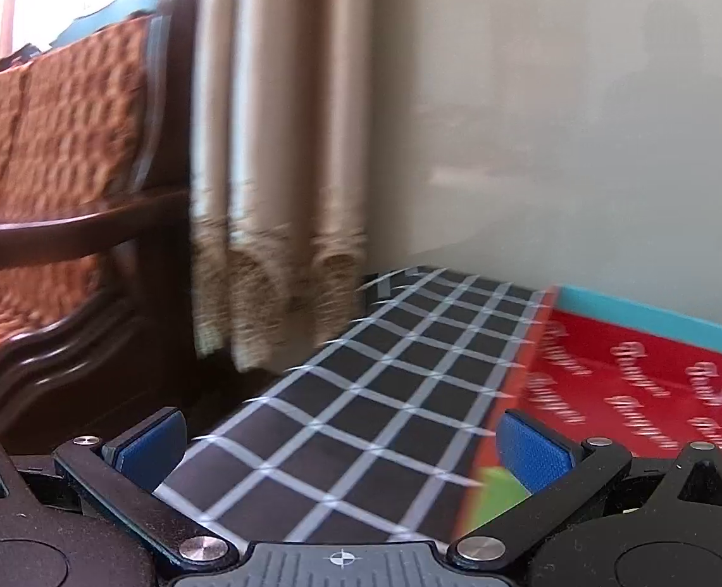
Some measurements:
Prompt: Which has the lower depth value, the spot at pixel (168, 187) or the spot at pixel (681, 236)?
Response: The spot at pixel (681, 236) is nearer the lens.

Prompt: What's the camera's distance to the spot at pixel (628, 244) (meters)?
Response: Close to 0.485 m.

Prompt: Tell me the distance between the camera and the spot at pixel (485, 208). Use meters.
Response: The camera is 0.558 m from the spot at pixel (485, 208).

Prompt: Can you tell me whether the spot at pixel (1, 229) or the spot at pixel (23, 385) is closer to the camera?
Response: The spot at pixel (1, 229) is in front.

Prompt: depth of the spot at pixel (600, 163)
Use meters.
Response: 0.477 m or so.

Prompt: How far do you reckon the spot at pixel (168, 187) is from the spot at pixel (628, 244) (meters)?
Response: Around 0.586 m, point to point.

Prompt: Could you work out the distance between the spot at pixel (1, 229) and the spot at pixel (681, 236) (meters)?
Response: It comes to 0.722 m.

